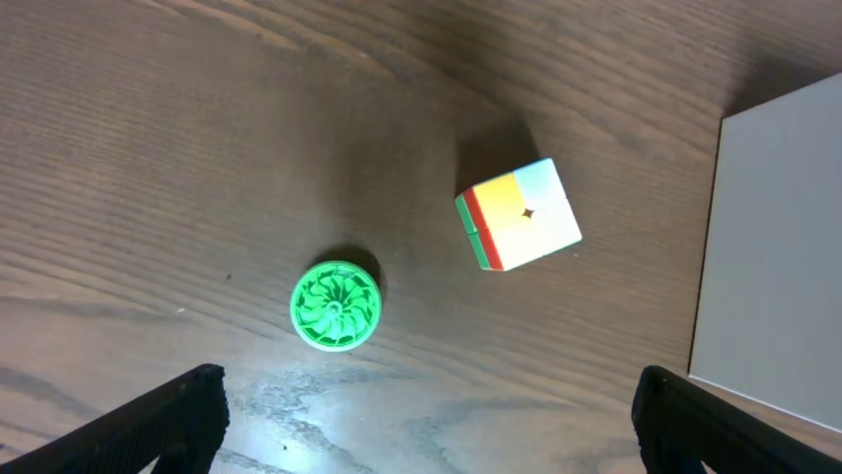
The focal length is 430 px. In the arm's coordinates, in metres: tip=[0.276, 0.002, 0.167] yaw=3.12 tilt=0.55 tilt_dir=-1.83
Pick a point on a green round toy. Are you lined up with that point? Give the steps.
Green round toy: at (334, 303)
Spot straight below the gripper: (382, 312)
Gap right in the picture ≈ -0.028 m
Gap up in the picture ≈ 0.007 m
Picture right, in the arm's axes = (cos(yaw), sin(yaw)) = (cos(3.12), sin(3.12)) = (-1.000, 0.022)
Picture up, in the arm's axes = (-sin(yaw), cos(yaw)) = (-0.022, -1.000)
Move = gap right * picture right + gap up * picture up = -0.028 * (-1.000, 0.022) + 0.007 * (-0.022, -1.000) = (0.028, -0.008) m
New position = tip + move = (0.276, 0.002) + (0.028, -0.008) = (0.304, -0.006) m
Distance to move = sqrt(0.028^2 + (-0.008)^2) = 0.029 m
Lined up (within 0.02 m)? 0.029 >= 0.02, so no
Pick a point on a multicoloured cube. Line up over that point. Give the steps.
Multicoloured cube: at (516, 212)
Spot straight below the gripper: (382, 312)
Gap right in the picture ≈ 0.069 m
Gap up in the picture ≈ 0.057 m
Picture right, in the arm's axes = (cos(yaw), sin(yaw)) = (cos(3.12), sin(3.12)) = (-1.000, 0.022)
Picture up, in the arm's axes = (-sin(yaw), cos(yaw)) = (-0.022, -1.000)
Move = gap right * picture right + gap up * picture up = 0.069 * (-1.000, 0.022) + 0.057 * (-0.022, -1.000) = (-0.070, -0.055) m
New position = tip + move = (0.276, 0.002) + (-0.070, -0.055) = (0.206, -0.053) m
Distance to move = sqrt((-0.070)^2 + (-0.055)^2) = 0.089 m
Already lined up (within 0.02 m)? 0.089 >= 0.02, so no
